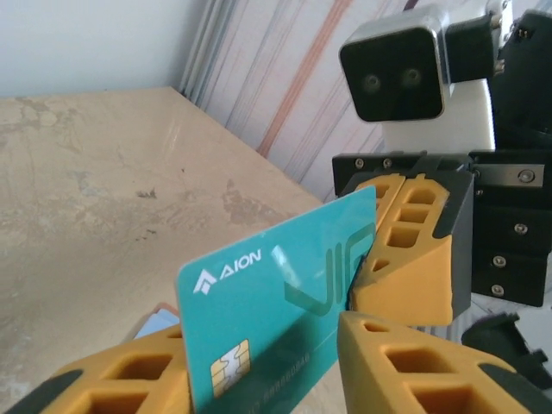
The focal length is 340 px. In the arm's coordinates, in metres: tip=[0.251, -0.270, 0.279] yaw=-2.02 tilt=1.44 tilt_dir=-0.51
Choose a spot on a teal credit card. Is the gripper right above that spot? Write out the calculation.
Teal credit card: pixel (263, 299)
Going straight down, the gripper lands at: (275, 327)
Offset right in the picture ≈ -0.012 m
Offset up in the picture ≈ -0.008 m, after correcting for the viewing angle (in raw pixels, the point is above the landing spot)
Picture right, in the arm's axes = (cos(yaw), sin(yaw)) = (cos(-2.02), sin(-2.02)) = (-0.434, -0.901)
Picture up, in the arm's axes = (-sin(yaw), cos(yaw)) = (0.901, -0.434)
Move = offset right × picture right + offset up × picture up = -0.012 × (-0.434, -0.901) + (-0.008) × (0.901, -0.434) = (-0.002, 0.014) m
New position = tip + move = (0.251, -0.270) + (-0.002, 0.014) = (0.249, -0.256) m
Length of the move = √((-0.002)² + 0.014²) = 0.014 m
Lined up (within 0.02 m)? 0.014 < 0.02, so yes
